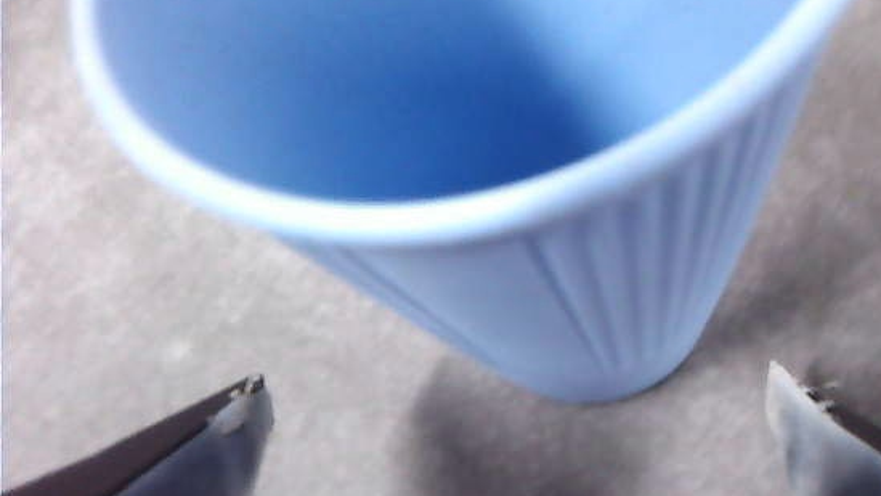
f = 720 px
How much should the hand move in the plane normal to the approach direction to point right at the cup?
[A] 0.004 m to the left, then 0.049 m up
[B] 0.004 m to the left, then 0.049 m down
-> [A]
How far must the end effector move forward until its tips are level with the cup?
[A] 0.378 m
[B] 0.177 m
[C] 0.039 m
[D] 0.083 m
-> [C]
